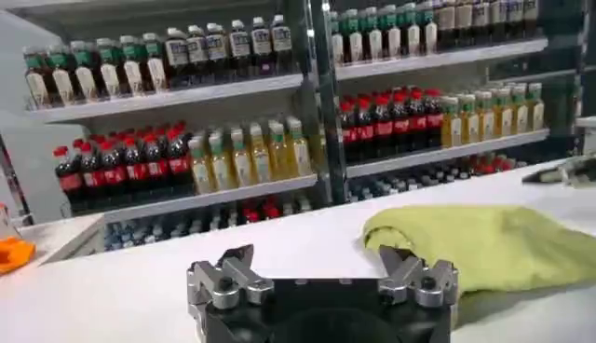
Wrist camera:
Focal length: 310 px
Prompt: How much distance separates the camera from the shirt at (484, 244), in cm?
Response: 38.5 centimeters

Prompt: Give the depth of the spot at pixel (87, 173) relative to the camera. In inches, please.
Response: 39.9 inches

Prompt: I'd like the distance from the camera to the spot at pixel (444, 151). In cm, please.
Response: 119.1 centimeters

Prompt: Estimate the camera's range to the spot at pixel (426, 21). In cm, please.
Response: 114.4 centimeters

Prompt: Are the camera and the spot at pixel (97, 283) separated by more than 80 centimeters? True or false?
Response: False

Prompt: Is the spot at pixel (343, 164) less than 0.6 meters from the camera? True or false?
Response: False

